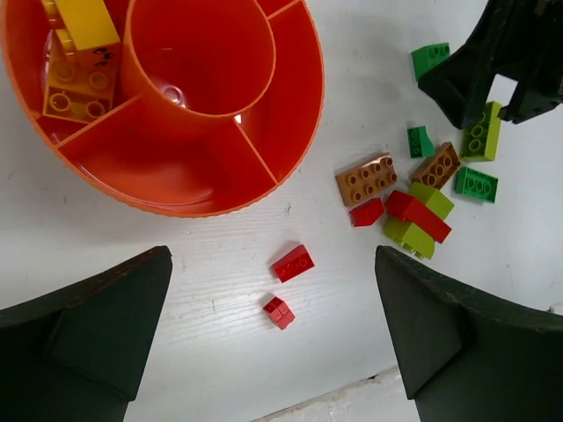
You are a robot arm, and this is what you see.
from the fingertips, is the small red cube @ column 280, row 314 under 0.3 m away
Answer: Yes
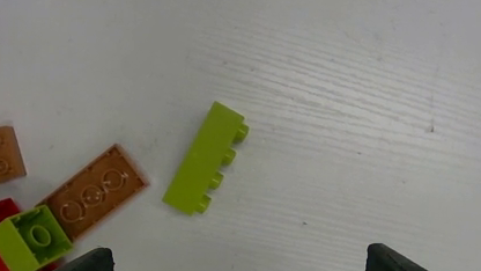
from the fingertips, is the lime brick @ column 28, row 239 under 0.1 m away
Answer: No
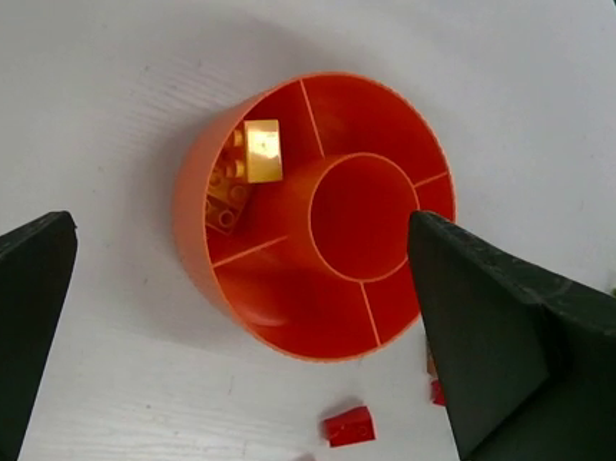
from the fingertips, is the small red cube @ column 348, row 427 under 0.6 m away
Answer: Yes
